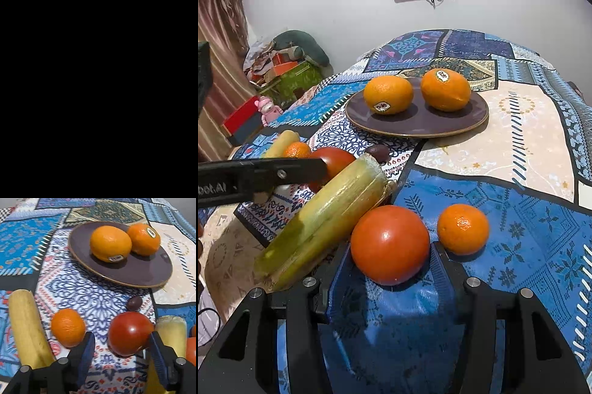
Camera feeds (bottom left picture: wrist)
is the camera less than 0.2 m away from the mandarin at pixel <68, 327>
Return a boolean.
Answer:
True
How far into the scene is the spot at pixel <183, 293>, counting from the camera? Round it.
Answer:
Estimated at 0.20 m.
